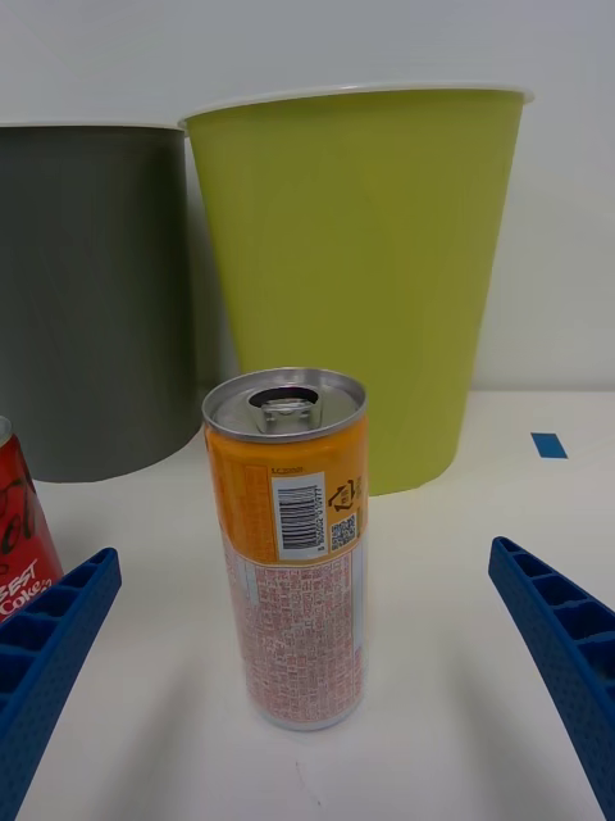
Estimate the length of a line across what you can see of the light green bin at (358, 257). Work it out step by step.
True span ≈ 22.8 cm
Opposite edges: (353, 92), (391, 492)
Apparent span = sqrt((391 - 353)^2 + (492 - 92)^2) = 402 px
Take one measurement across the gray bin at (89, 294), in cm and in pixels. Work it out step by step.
True span ≈ 23.0 cm
Opposite edges: (100, 126), (100, 480)
Apparent span = 480 - 126 = 354 px
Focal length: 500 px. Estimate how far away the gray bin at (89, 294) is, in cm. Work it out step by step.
Distance = focal length * true span / apparent span = 500 * 23.0 / 354 = 32.5 cm
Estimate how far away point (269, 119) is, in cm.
22.8
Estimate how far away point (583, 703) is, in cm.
9.3
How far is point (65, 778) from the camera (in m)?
0.184
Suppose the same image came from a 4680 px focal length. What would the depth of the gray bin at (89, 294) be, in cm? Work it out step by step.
Distance = focal length * true span / apparent span = 4680 * 23.0 / 354 = 304.1 cm
